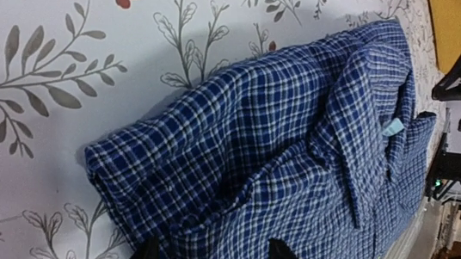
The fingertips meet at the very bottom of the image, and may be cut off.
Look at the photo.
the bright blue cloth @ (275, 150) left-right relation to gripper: right
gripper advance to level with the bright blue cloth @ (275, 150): 0.05 m
